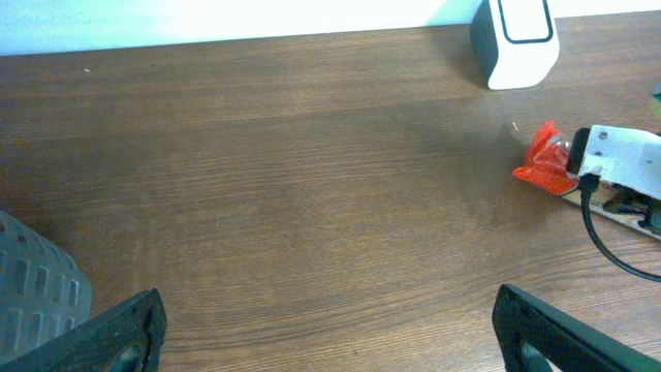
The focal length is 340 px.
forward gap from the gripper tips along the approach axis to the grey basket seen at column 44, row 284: 12.7 cm
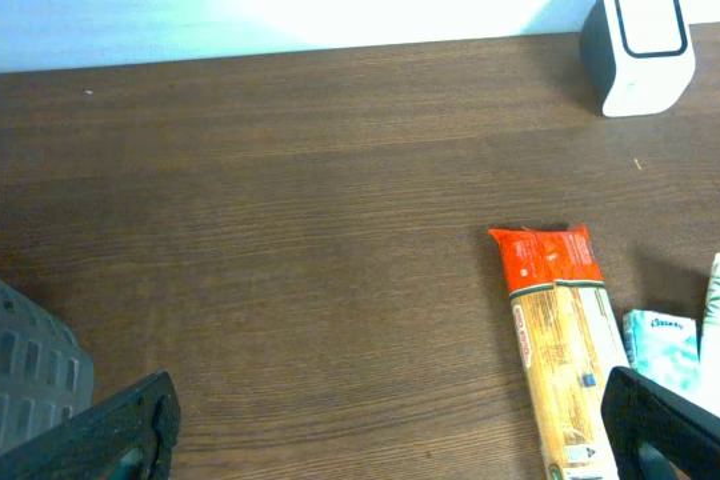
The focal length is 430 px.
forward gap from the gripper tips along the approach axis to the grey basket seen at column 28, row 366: 11.9 cm
